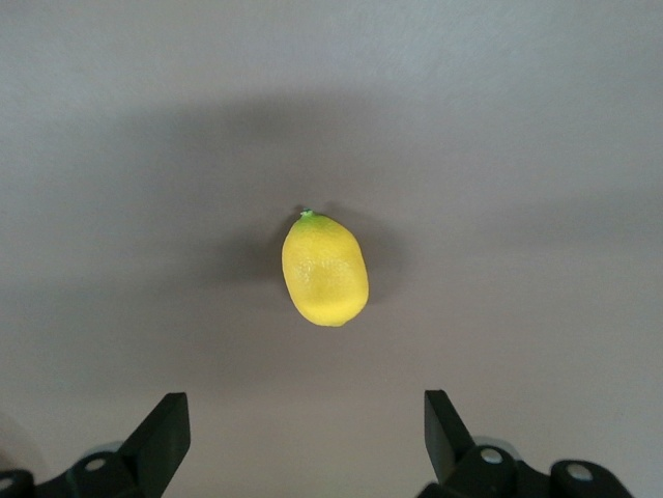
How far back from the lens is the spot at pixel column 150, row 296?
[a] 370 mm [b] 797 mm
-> a
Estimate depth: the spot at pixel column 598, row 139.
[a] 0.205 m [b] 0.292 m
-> b
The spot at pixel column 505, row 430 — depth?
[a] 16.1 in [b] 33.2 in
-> a
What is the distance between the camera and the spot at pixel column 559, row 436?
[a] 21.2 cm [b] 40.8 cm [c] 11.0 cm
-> b
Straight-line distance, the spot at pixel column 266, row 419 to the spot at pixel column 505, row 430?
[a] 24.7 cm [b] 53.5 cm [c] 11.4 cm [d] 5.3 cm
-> a
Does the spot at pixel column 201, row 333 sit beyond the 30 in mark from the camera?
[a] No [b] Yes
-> a
